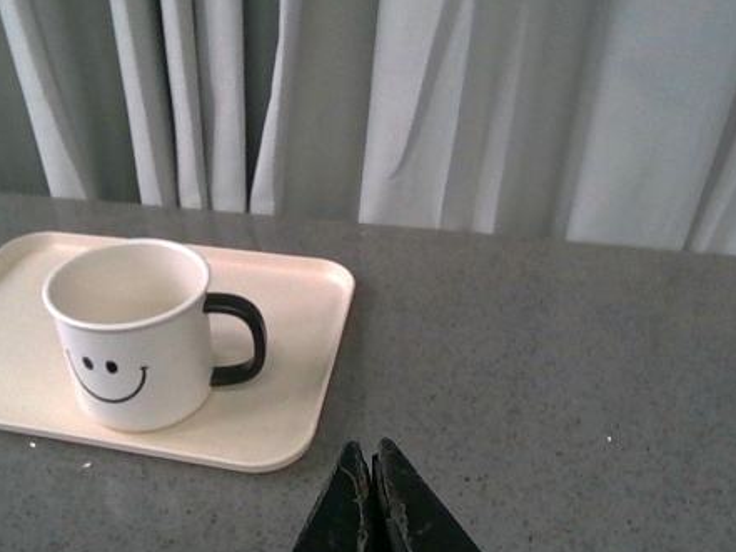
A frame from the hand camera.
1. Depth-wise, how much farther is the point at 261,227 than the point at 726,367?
14.9 centimetres.
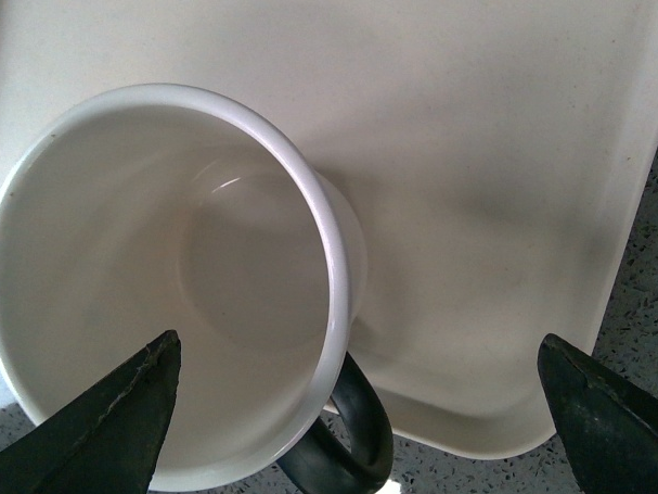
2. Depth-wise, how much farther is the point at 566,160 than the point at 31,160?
6.1 centimetres.
